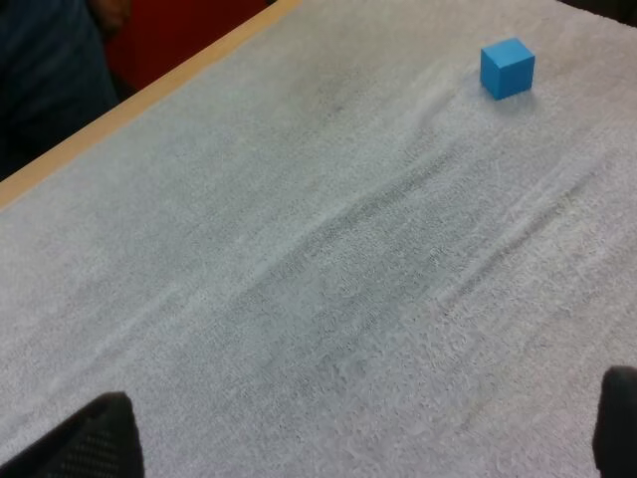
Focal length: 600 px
camera to the spot at pixel (427, 240) longer than camera to the spot at pixel (71, 231)? (Y/N)
Answer:
N
is the spot at pixel (157, 362) closer than 80 cm to the camera
(Y/N)
Answer:
Y
Is the distance from the camera to the spot at pixel (4, 441) greater than the distance to the spot at pixel (185, 43)? (Y/N)
Answer:
N
Give the depth of the spot at pixel (452, 234) relative to the camera. Answer in cm. Leave out the unit.
Answer:
50.6
What depth would a depth sensor at the camera report for the spot at pixel (363, 318) (cm)? Leave out the unit.
Answer:
47.6
How far from the spot at pixel (363, 318) is the spot at pixel (452, 234) (cm)? Leave out the unit.
Answer:
10.5
need distance the spot at pixel (185, 43) to the spot at pixel (427, 240)
Answer in cm. Leave out the unit.
Answer:
88.0
